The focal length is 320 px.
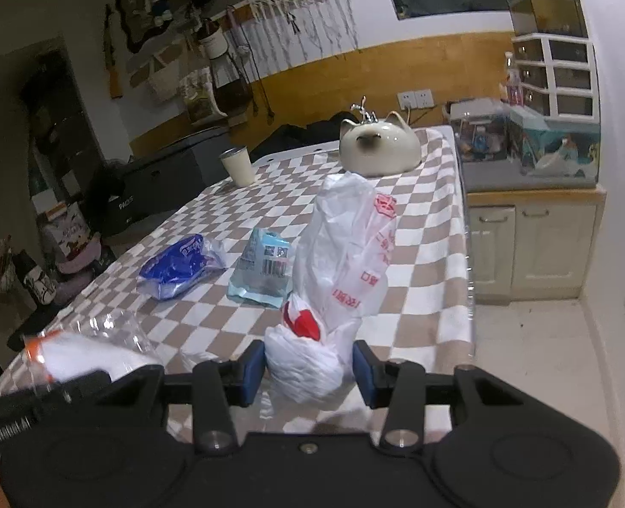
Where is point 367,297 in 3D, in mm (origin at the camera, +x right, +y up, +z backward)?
(23, -18, -131)

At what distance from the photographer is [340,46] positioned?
1.315m

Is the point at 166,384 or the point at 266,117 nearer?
the point at 166,384

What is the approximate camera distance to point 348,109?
1482mm

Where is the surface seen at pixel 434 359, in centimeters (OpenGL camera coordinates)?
(9.2, -7.9, -21.8)

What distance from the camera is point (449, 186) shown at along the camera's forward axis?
0.449m

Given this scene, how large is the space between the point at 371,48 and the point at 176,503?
1626mm

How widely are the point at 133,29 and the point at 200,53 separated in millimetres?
704

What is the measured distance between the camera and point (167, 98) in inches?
68.67

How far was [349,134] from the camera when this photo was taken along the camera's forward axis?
60.4 centimetres

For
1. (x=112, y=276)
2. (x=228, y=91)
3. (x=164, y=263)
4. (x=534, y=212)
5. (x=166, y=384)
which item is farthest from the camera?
(x=228, y=91)

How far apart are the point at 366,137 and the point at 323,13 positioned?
115.6 cm

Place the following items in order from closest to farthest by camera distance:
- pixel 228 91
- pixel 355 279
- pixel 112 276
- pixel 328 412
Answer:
pixel 355 279 → pixel 328 412 → pixel 112 276 → pixel 228 91

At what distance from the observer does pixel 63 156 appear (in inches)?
66.76

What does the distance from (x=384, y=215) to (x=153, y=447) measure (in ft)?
0.383

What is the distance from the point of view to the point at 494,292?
1.112 metres

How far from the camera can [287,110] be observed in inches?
62.51

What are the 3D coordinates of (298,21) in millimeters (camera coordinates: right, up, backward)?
(-68, 1173, -1288)

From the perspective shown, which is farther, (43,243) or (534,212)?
(43,243)

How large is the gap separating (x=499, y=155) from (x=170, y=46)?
1912 millimetres

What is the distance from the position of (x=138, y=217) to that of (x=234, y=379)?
6.921 ft

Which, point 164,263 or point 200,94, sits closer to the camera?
point 164,263

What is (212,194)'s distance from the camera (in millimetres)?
866
